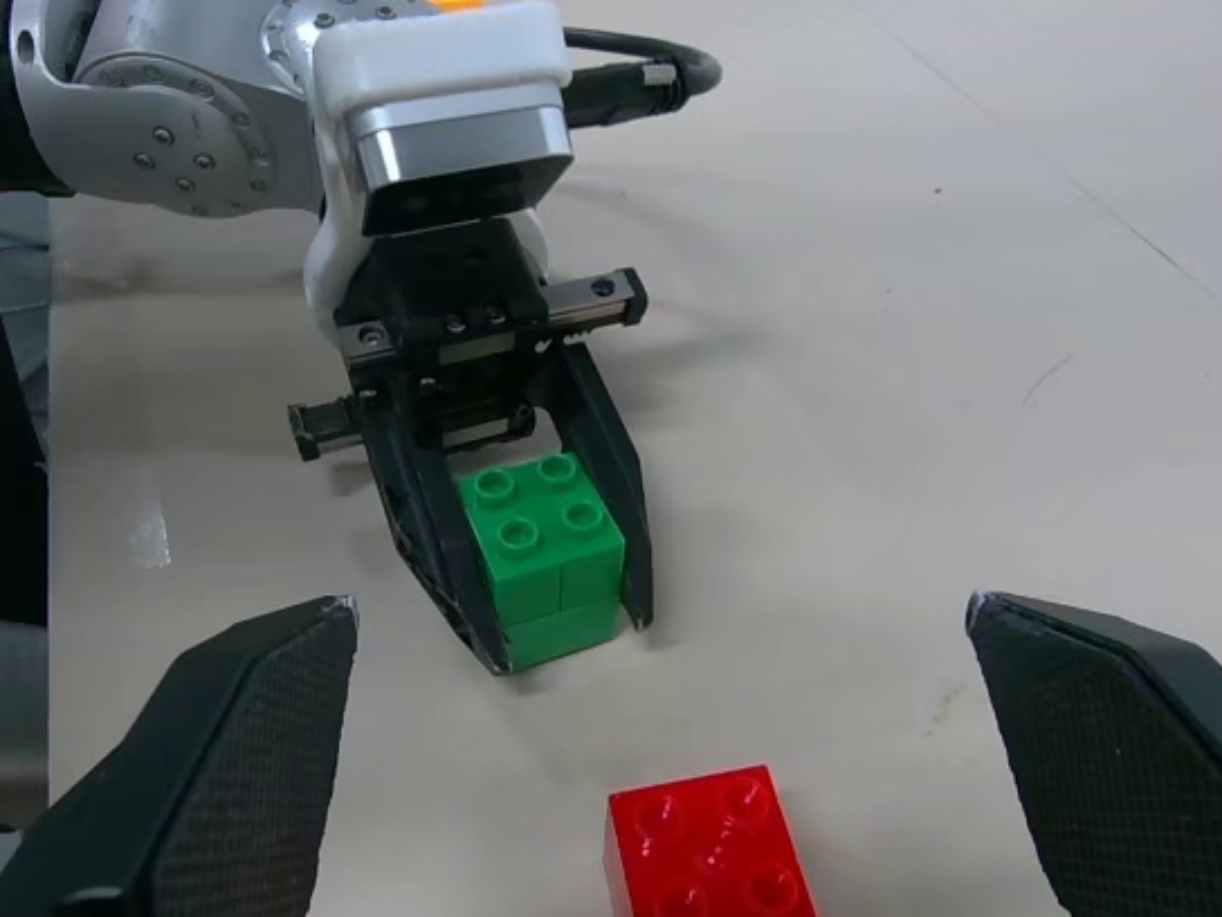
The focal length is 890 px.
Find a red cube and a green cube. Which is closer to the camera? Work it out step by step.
Red cube: pixel (713, 909), depth ≈ 15.0 cm
Green cube: pixel (549, 538), depth ≈ 19.4 cm
Comparison: 15.0 < 19.4
Closer to the camera: red cube
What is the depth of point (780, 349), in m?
0.285
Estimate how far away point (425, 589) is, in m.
0.226
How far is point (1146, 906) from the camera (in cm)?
7.2
